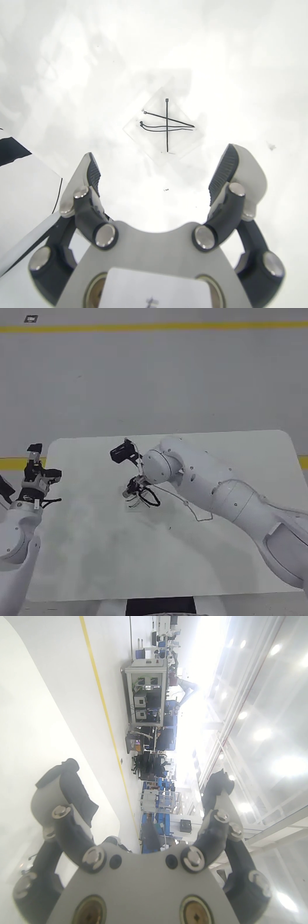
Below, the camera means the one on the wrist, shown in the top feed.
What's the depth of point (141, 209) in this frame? Roughly 0.338m
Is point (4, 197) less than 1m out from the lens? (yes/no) No
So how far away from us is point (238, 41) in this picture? Roughly 0.155m
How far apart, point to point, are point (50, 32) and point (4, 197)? Roughly 2.510m
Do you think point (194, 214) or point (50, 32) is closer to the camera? Point (50, 32)
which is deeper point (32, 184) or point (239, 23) Point (32, 184)
